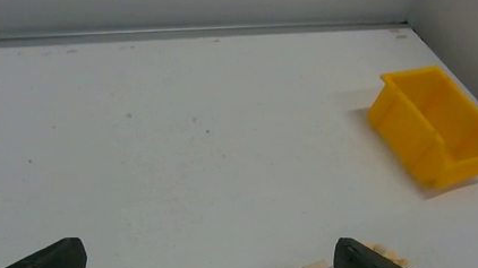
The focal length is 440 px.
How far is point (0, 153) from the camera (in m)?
0.512
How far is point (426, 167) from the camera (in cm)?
61.0
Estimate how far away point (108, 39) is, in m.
0.679
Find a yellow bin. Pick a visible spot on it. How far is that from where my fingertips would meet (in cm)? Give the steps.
Where the fingertips would meet: pixel (206, 246), depth ≈ 14.9 cm
Yellow bin: pixel (443, 121), depth ≈ 68.3 cm
Ahead = object depth - fingertip depth = 68.3 - 14.9 = 53.4 cm
Right of the fingertips ≈ 34.7 cm
Down from the fingertips ≈ -13.6 cm
Distance = √(ahead² + right² + down²) = √(53.4² + 34.7² + (-13.6)²) = 65.1 cm
